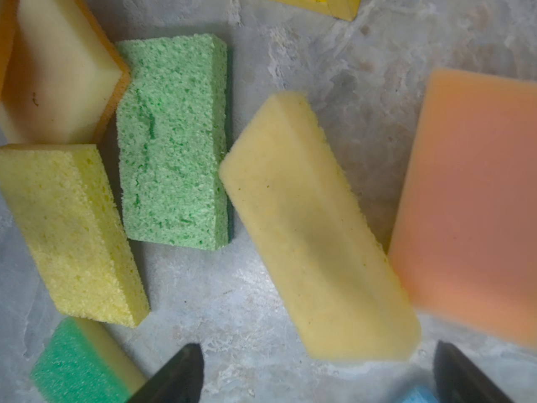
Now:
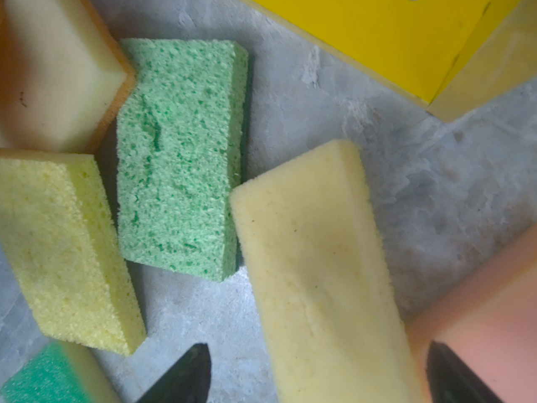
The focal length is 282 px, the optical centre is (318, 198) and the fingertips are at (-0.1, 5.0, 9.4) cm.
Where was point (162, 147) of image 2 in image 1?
[157, 135]
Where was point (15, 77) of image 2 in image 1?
[28, 80]
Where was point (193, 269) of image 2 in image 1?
[190, 241]
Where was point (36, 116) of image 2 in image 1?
[46, 114]
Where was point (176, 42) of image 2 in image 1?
[162, 40]
